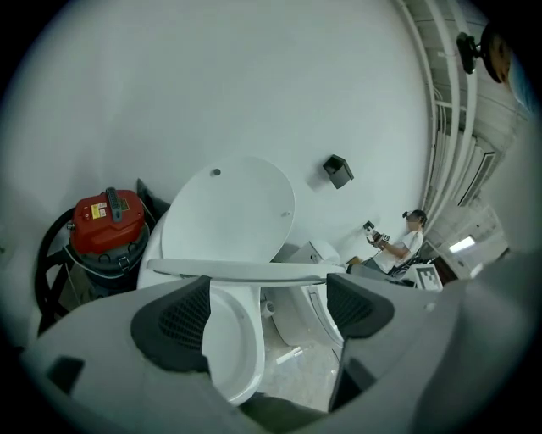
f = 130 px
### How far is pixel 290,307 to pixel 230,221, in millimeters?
837 millimetres

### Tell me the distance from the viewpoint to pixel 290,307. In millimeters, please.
807 millimetres

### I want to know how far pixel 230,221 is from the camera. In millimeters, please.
355 millimetres

